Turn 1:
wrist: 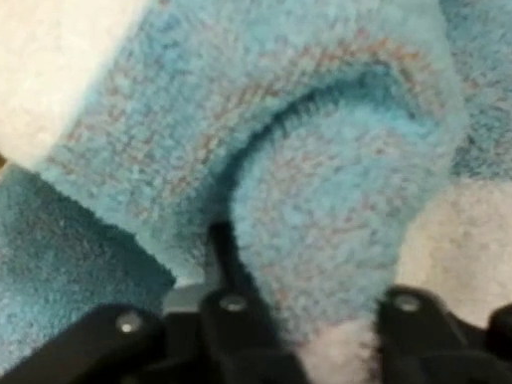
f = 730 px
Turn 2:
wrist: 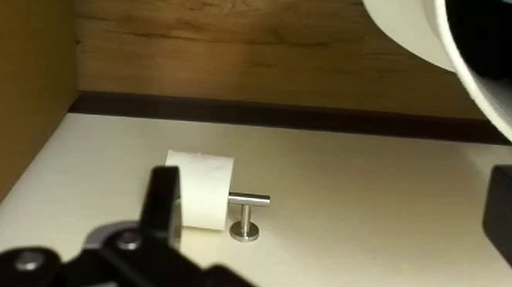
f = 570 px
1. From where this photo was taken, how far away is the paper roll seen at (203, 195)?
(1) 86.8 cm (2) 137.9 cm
1
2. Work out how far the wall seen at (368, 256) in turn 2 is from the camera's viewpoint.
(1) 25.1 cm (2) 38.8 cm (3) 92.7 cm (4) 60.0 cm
3
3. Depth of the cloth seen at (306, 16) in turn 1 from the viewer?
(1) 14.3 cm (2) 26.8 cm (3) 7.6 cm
1
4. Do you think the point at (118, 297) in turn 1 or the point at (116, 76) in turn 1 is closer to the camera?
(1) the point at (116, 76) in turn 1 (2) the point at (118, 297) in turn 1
1
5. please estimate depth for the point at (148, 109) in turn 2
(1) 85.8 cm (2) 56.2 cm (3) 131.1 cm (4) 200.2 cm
3
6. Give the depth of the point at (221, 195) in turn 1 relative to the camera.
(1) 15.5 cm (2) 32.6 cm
1
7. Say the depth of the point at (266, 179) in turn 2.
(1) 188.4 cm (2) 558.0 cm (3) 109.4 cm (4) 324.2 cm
3
